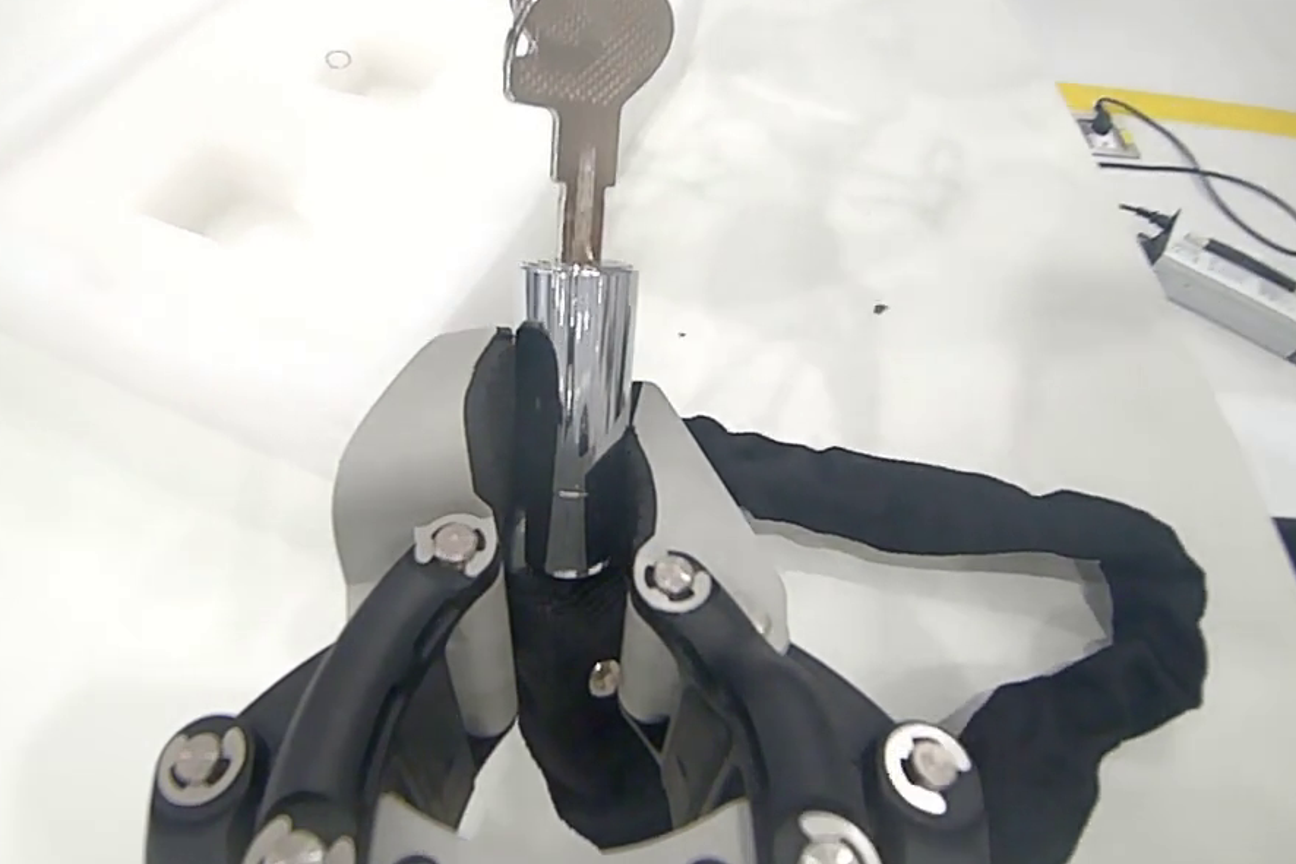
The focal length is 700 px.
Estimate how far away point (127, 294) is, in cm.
19.9
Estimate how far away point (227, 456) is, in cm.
21.6
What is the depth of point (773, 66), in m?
0.363
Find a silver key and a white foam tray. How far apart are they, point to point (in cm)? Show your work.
Silver key: at (593, 31), depth ≈ 10.3 cm
White foam tray: at (236, 224), depth ≈ 24.8 cm
Gap across the image ≈ 12.3 cm
Depth gap = 24.8 - 10.3 = 14.5 cm
Distance = sqrt(gap across the image^2 + depth gap^2) = sqrt(12.3^2 + 14.5^2) = 19.0 cm
